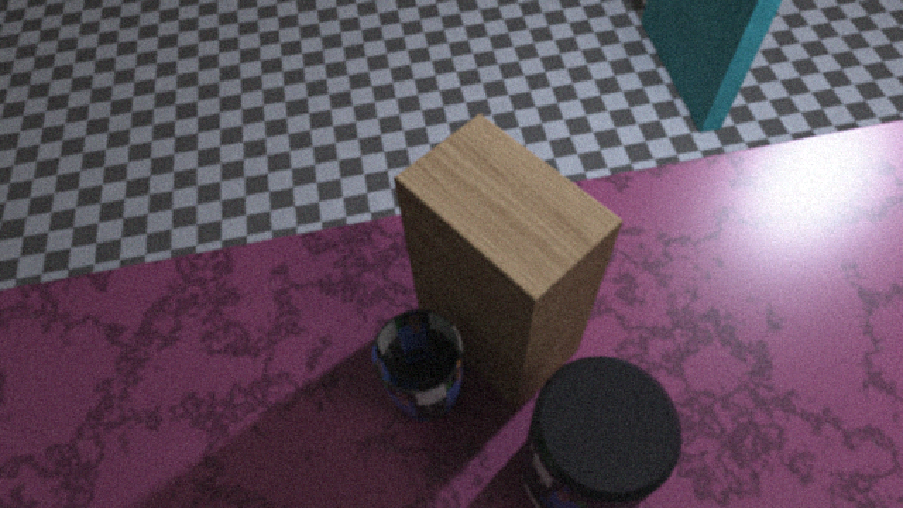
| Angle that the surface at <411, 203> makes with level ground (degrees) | 89 |
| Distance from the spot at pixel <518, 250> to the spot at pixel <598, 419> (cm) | 9.5 |
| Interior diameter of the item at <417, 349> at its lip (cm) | 5.0 |
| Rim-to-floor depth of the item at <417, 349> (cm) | 6.9 |
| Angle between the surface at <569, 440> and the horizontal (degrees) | 0 |
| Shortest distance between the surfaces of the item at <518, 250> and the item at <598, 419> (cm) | 1.8 |
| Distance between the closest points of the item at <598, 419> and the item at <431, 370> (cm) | 5.0 |
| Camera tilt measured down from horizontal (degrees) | 59 |
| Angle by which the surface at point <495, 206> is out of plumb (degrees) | 90 |
